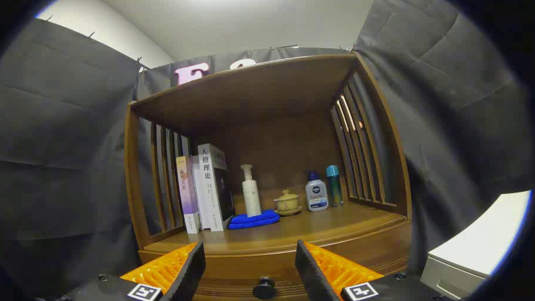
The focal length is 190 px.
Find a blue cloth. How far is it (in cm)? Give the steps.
Position in the image: (242, 222)
Edges: (229, 224), (278, 215)
Span in pixels = sqrt((278 - 229)^2 + (224 - 215)^2) = 50 px
Actual span: about 12.7 cm
Depth = focal length * actual span / span in pixels = 190 * 12.7 / 50 = 48.3 cm
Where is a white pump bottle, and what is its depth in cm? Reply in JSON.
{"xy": [250, 184], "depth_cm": 55.6}
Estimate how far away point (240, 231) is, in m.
0.438
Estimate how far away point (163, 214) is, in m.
0.453
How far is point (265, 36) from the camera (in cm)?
158.9
